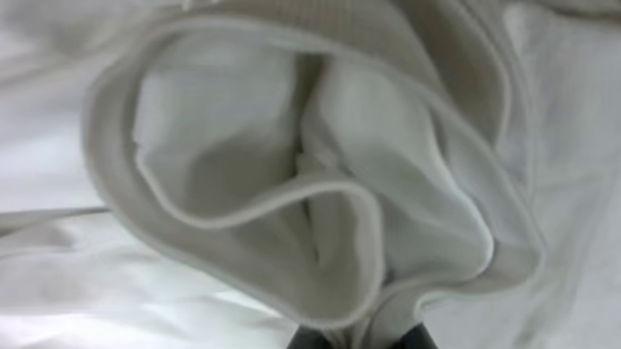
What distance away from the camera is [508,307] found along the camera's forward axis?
17.6cm

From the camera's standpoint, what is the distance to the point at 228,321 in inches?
6.94

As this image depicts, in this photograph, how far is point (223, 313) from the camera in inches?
6.87

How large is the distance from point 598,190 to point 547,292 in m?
0.042

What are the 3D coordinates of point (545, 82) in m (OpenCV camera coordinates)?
(0.070, -0.027, 0.143)

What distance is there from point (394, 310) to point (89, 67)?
10.0 centimetres

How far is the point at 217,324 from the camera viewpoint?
17.7cm

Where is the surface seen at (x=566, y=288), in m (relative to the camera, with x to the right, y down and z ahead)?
(0.092, 0.041, 0.176)

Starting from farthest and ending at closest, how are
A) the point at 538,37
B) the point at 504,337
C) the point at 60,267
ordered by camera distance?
the point at 504,337 > the point at 60,267 > the point at 538,37

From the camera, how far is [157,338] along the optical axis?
178 millimetres

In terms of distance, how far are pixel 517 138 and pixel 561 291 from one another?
0.065 m

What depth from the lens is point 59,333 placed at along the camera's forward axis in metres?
0.172

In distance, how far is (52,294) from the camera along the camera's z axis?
0.536ft

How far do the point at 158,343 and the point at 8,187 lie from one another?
0.068 meters

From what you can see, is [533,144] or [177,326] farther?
[177,326]

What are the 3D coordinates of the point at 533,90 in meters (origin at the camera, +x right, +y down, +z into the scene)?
(0.066, -0.025, 0.144)

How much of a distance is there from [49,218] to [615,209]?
0.579 feet

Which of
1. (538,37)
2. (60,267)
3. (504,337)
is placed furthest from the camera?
(504,337)

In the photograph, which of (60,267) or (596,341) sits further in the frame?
(596,341)

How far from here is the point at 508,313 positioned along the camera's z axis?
6.98 inches

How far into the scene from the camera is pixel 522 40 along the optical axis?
13.8 cm
